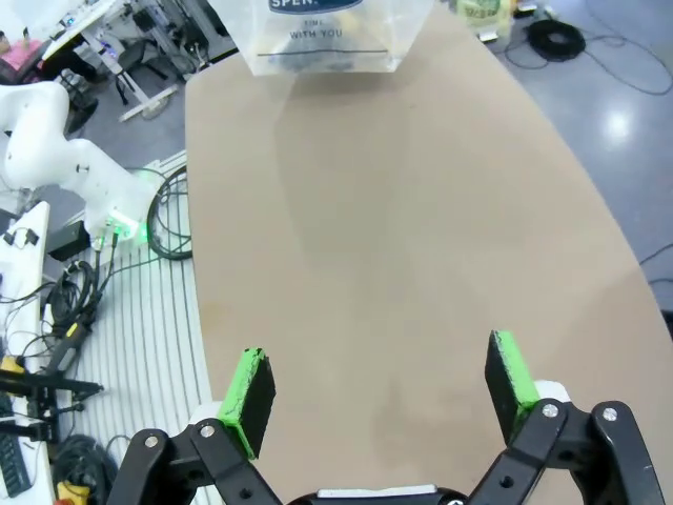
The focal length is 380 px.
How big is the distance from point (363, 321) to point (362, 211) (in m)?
0.153

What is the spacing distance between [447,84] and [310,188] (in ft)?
0.961

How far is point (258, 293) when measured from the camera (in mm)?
519

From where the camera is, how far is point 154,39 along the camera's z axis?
1922 millimetres

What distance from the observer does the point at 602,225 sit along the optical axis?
17.01 inches

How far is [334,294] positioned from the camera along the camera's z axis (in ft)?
1.612

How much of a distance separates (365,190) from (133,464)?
0.495m

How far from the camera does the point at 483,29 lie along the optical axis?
5.170ft

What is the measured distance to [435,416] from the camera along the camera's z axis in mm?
406

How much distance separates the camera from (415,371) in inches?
16.96

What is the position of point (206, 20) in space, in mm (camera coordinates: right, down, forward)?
(-757, -1392, 1831)

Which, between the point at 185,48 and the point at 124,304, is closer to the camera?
the point at 124,304

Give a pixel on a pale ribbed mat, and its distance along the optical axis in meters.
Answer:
(148, 358), 0.678 meters

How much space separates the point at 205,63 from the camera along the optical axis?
1988 mm

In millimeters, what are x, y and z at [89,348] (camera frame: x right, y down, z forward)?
(-564, 201, 733)

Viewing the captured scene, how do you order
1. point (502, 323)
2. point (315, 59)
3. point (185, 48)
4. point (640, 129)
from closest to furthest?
point (502, 323), point (315, 59), point (640, 129), point (185, 48)

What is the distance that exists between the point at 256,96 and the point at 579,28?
80.98 inches

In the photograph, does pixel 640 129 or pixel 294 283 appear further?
pixel 640 129
